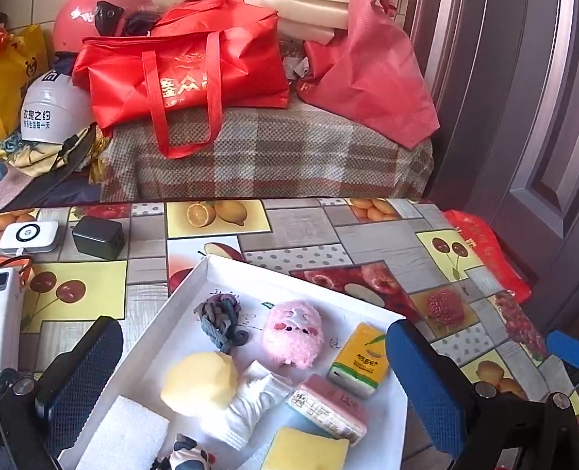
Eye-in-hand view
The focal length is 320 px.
Which is the more distant of the pink plush at <293, 334> and the round yellow sponge at <199, 383>? -> pink plush
Which is the more distant of the white foam block at <121, 450> and the white cloth at <258, 401>? -> white cloth
Which is the more distant of the yellow tissue pack at <361, 358> and the black adapter at <98, 238>? -> black adapter
Which is the more distant of the pink tissue pack at <330, 407> and the white charger at <30, 236>? -> white charger
Which is the more distant of the spot at <335, 322> and the spot at <292, 37>? -> spot at <292, 37>
Which is the more distant of the spot at <15, 341> and the spot at <392, 49>? -> spot at <392, 49>
